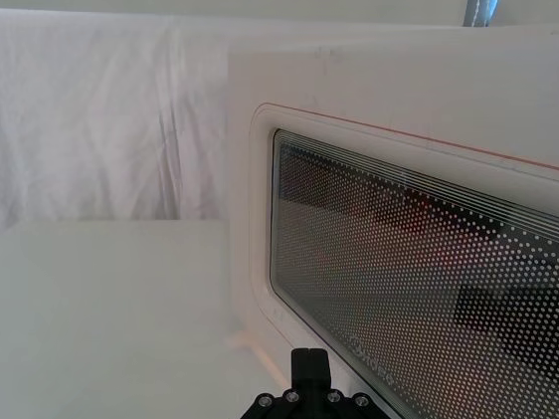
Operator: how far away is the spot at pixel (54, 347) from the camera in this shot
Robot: ~35.2 cm
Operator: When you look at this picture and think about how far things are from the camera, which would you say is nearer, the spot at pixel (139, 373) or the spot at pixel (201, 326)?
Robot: The spot at pixel (139, 373)
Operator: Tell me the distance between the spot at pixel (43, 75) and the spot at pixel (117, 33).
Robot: ~13.2 cm
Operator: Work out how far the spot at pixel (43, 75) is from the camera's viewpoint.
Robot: ~60.5 cm
